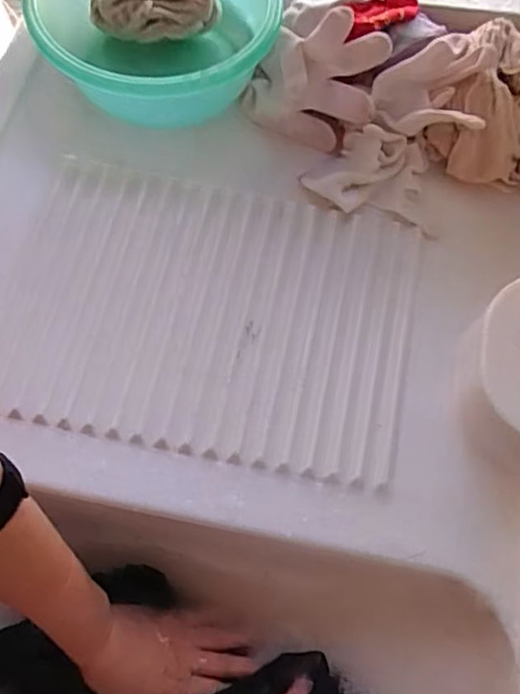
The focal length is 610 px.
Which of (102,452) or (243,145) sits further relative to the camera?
(243,145)

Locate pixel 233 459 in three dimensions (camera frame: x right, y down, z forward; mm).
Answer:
(-19, 87, 464)

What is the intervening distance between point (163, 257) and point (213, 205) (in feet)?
0.220

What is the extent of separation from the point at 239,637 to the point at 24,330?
1.034ft

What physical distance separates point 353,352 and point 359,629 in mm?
230

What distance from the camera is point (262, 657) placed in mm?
492

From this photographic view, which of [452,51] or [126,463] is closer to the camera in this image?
[126,463]

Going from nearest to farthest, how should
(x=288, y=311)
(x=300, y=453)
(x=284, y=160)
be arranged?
1. (x=300, y=453)
2. (x=288, y=311)
3. (x=284, y=160)

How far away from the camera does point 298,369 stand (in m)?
0.496

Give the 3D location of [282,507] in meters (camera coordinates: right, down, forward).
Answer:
(0.018, 0.121, 0.449)

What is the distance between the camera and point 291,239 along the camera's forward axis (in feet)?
1.822

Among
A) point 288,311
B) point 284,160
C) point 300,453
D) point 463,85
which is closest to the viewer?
point 300,453

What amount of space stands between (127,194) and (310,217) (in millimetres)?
168

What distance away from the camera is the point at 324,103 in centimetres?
58.5

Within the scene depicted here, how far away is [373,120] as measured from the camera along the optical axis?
22.72 inches

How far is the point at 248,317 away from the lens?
516 millimetres

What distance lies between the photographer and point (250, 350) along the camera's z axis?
0.504m

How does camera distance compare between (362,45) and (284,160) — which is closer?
(362,45)

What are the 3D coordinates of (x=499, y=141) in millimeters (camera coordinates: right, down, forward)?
(215, -180, 555)

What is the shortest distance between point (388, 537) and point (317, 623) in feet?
0.386

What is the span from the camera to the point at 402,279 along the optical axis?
54.0cm

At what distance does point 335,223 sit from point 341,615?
0.343 metres

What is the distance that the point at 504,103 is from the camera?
1.817 feet
